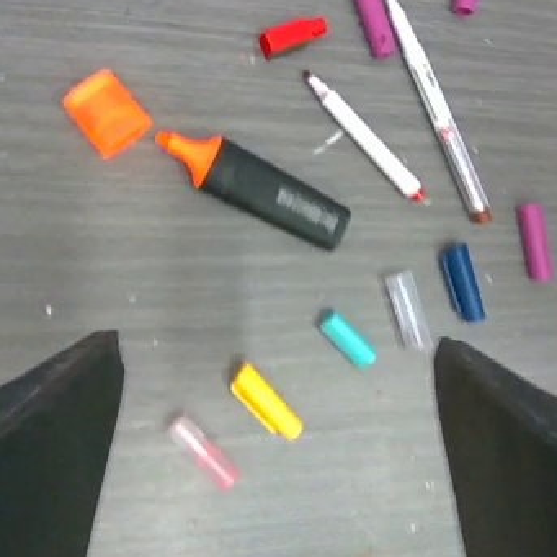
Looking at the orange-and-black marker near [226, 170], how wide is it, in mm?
Around 25 mm
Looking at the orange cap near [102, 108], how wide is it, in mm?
Around 33 mm
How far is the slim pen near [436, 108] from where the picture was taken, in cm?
Around 33.6 cm
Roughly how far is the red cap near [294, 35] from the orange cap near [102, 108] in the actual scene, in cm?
Around 10.0 cm
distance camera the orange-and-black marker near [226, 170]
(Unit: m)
Around 0.294 m
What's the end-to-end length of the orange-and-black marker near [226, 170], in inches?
Around 3.9 in
